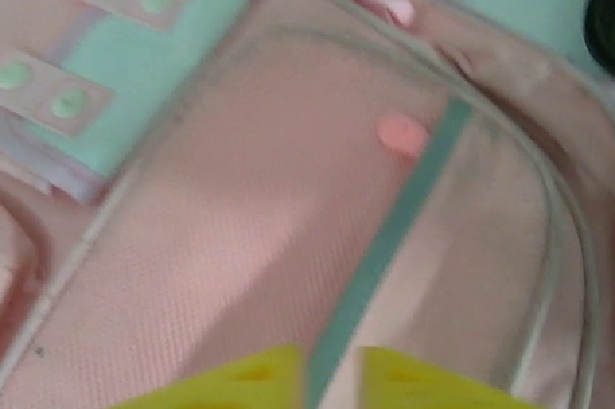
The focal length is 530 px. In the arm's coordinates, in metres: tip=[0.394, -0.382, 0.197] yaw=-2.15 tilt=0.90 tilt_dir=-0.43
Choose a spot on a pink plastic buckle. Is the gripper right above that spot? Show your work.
Pink plastic buckle: at (46, 94)
Spot straight below the gripper: (373, 390)
Gap right in the image ≈ -0.127 m
Gap up in the image ≈ 0.110 m
Image right, in the arm's axes = (cos(yaw), sin(yaw)) = (cos(-2.15), sin(-2.15)) = (-0.547, -0.837)
Image up, in the arm's axes = (-sin(yaw), cos(yaw)) = (0.837, -0.547)
Move = gap right × image right + gap up × image up = -0.127 × (-0.547, -0.837) + 0.110 × (0.837, -0.547) = (0.162, 0.046) m
New position = tip + move = (0.394, -0.382) + (0.162, 0.046) = (0.556, -0.336) m
Length of the move = √(0.162² + 0.046²) = 0.168 m
Lined up (within 0.02 m)? 0.168 ≥ 0.02, so no
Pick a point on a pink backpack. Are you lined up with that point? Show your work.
Pink backpack: at (198, 141)
Spot straight below the gripper: (373, 390)
Gap right in the image ≈ -0.061 m
Gap up in the image ≈ 0.084 m
Image right, in the arm's axes = (cos(yaw), sin(yaw)) = (cos(-2.15), sin(-2.15)) = (-0.547, -0.837)
Image up, in the arm's axes = (-sin(yaw), cos(yaw)) = (0.837, -0.547)
Move = gap right × image right + gap up × image up = -0.061 × (-0.547, -0.837) + 0.084 × (0.837, -0.547) = (0.104, 0.005) m
New position = tip + move = (0.394, -0.382) + (0.104, 0.005) = (0.498, -0.377) m
Length of the move = √(0.104² + 0.005²) = 0.104 m
Lined up (within 0.02 m)? 0.104 ≥ 0.02, so no
